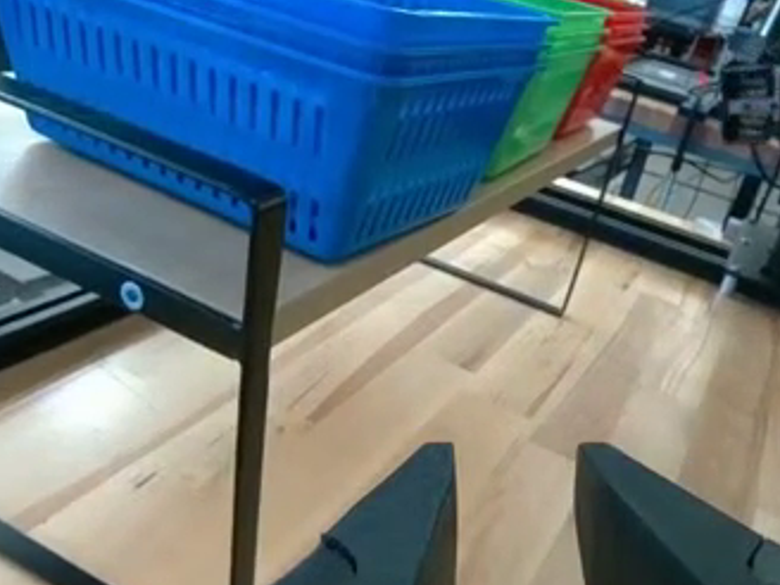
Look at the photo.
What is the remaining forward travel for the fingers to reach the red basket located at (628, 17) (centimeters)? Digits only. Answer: 34.3
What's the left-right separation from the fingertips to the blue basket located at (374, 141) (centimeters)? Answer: left: 3.1
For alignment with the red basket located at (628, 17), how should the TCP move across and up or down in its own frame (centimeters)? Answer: right: 7.9 and up: 8.0
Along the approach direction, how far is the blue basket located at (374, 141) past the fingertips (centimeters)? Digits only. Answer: 10.4
